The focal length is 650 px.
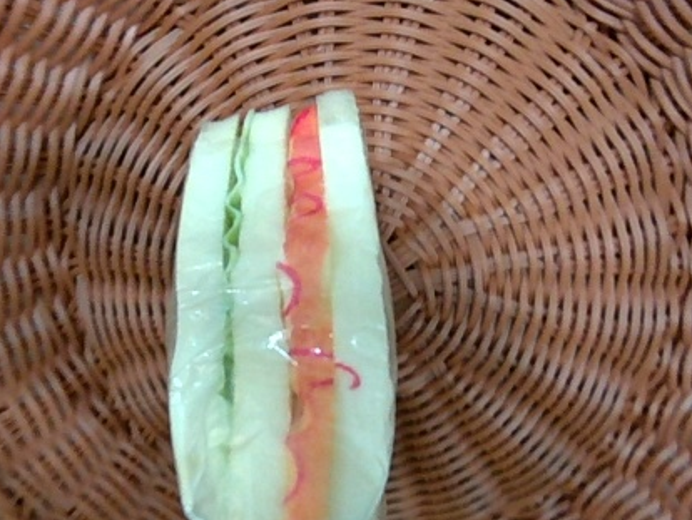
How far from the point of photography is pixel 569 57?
0.210m

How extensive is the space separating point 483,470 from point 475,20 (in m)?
0.154

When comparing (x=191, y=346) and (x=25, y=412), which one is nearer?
(x=191, y=346)

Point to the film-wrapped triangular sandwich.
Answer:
(283,393)

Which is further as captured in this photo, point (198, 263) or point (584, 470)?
point (584, 470)

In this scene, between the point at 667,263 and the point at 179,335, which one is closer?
the point at 179,335

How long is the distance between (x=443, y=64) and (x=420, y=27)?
1.4 centimetres

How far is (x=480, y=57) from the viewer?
0.702ft

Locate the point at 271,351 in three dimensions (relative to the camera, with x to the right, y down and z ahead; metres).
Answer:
(-0.016, 0.020, 0.142)

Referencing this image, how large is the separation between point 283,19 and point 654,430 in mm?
186

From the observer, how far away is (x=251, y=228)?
157mm

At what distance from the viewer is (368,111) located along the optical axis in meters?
0.217

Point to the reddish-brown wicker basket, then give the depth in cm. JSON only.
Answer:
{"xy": [599, 243], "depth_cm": 21.4}

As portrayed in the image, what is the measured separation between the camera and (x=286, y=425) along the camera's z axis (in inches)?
5.30

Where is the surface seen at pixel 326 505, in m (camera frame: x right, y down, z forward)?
(-0.004, 0.051, 0.129)

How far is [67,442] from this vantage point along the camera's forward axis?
0.757 feet

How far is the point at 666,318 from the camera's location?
8.61 inches

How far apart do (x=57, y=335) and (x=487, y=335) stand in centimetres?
15.7

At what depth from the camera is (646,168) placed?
0.211m
